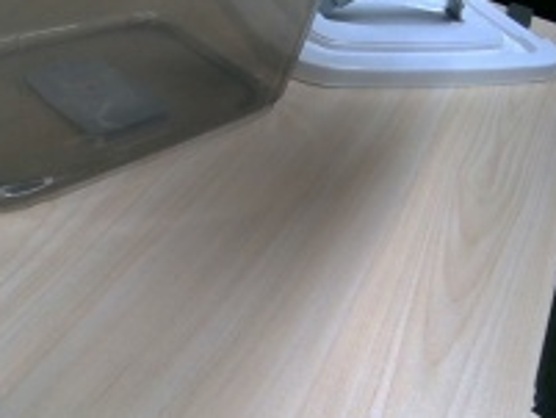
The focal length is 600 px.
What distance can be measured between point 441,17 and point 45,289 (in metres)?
0.369

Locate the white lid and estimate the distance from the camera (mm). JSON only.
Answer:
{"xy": [430, 40], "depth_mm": 431}

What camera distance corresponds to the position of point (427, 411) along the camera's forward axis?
0.214m

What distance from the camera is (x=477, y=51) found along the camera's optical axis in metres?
0.441

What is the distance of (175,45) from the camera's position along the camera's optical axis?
0.821 ft

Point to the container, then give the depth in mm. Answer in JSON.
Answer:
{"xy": [78, 59], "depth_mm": 218}

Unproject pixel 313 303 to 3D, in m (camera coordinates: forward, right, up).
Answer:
(0.240, 0.014, -0.038)

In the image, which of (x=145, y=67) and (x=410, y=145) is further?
(x=410, y=145)

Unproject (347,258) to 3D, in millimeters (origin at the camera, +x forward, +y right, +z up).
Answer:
(265, 29, -22)

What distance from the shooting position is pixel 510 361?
24.2 cm

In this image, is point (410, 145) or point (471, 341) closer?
point (471, 341)

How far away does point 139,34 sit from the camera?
0.232 m

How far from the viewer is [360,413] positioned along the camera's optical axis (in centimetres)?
20.7

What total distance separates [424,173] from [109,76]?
0.176 metres

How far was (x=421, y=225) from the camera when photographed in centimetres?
29.5

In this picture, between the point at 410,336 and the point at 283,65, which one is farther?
the point at 283,65

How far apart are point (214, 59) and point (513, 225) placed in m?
0.167

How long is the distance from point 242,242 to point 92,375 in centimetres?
9.0

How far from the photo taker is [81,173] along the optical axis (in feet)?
0.833
